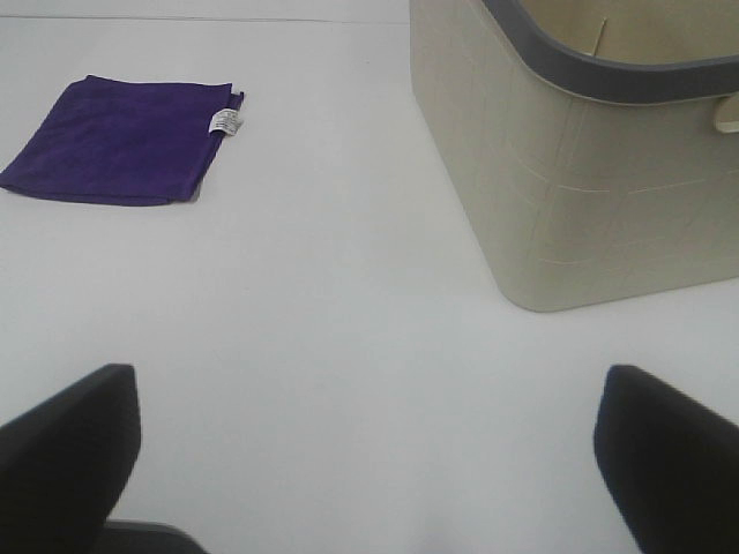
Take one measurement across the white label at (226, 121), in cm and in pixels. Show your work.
Real size ≈ 2.8 cm
Opposite edges: (211, 119), (240, 123)
Size in pixels = √((240 - 211)² + (123 - 119)²) = 29 px
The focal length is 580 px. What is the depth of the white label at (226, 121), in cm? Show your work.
Distance from the camera = focal length · real size / size in pixels = 580 · 2.8 / 29 = 56.0 cm
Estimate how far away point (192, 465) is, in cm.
36.3
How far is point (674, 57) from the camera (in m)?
0.54
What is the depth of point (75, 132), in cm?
57.0
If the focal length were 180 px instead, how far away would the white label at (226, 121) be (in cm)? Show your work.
Distance from the camera = focal length · real size / size in pixels = 180 · 2.8 / 29 = 17.4 cm
